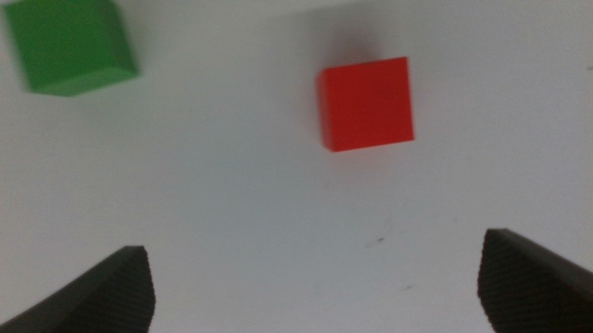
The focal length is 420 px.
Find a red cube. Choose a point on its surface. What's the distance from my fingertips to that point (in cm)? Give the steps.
Where the fingertips would meet: at (314, 269), depth: about 11.9 cm
Red cube: at (367, 103), depth: about 24.3 cm
Forward = object depth - fingertip depth = 24.3 - 11.9 = 12.4 cm
Right of the fingertips: about 3.5 cm
Down from the fingertips: about -6.7 cm
Distance = sqrt(forward^2 + right^2 + down^2) = sqrt(12.4^2 + 3.5^2 + (-6.7)^2) = 14.5 cm
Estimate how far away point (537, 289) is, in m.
0.09
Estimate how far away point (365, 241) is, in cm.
30.1
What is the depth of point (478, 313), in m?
0.31
